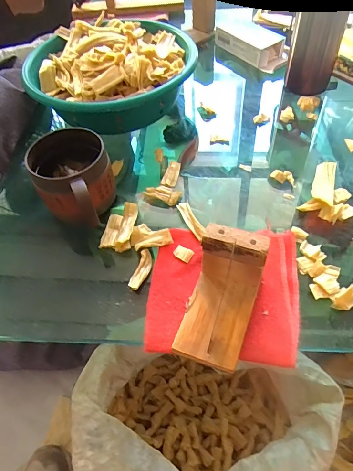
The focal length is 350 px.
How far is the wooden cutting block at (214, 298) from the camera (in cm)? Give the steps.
Opposite edges: (242, 229), (204, 364)
Actual size ≈ 13.0 cm
Apparent size = sqrt((242 - 204)^2 + (364 - 229)^2) = 140 px
Depth = focal length * actual size / apparent size = 350 * 13.0 / 140 = 32.5 cm
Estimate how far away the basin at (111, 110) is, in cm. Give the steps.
Opposite edges: (22, 85), (198, 56)
Actual size ≈ 28.3 cm
Apparent size = sqrt((198 - 22)^2 + (85 - 56)^2) = 178 px
Depth = focal length * actual size / apparent size = 350 * 28.3 / 178 = 55.6 cm
